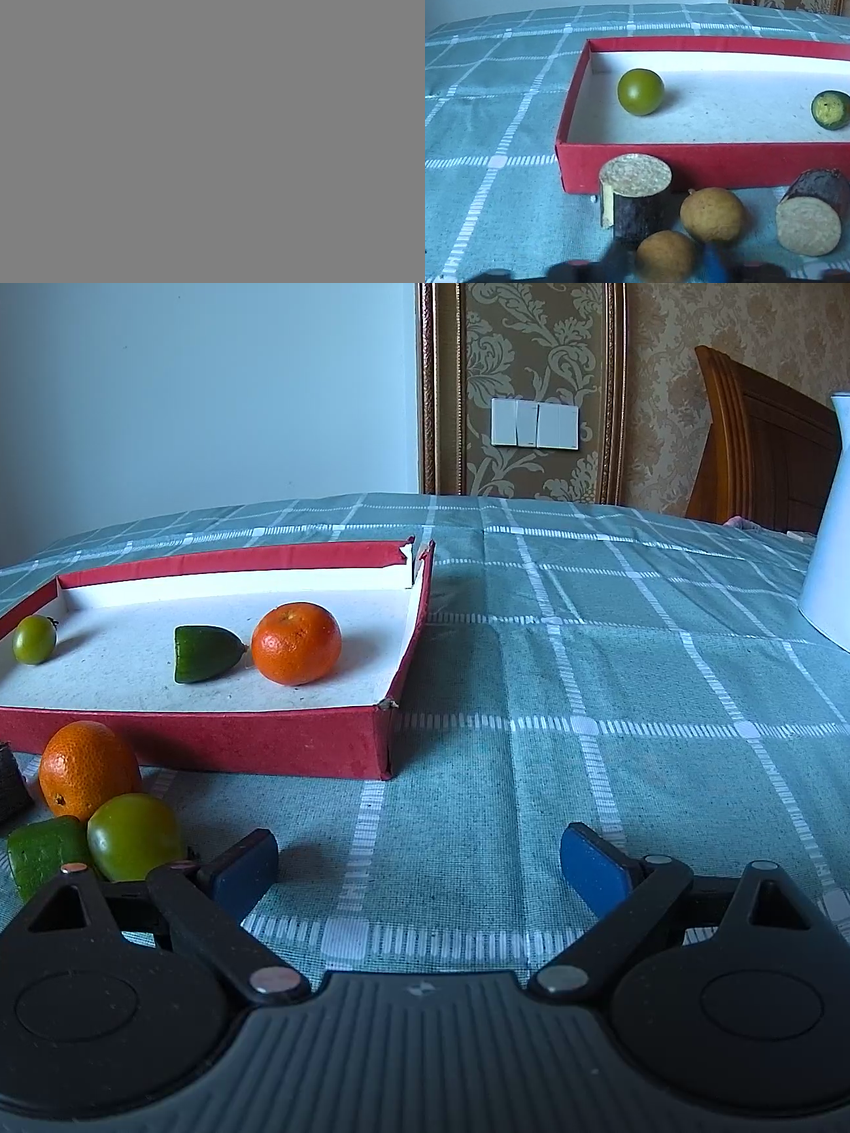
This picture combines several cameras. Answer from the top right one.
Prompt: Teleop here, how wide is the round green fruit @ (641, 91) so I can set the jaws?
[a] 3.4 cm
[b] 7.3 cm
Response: a

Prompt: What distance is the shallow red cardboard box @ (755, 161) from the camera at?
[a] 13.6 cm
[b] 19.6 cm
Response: b

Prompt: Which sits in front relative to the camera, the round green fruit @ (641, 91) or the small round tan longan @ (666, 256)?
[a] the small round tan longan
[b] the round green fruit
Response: a

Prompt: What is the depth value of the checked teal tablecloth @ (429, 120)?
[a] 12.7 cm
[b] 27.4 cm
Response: b

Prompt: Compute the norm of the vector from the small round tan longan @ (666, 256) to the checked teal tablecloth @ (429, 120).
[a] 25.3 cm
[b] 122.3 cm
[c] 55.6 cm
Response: a

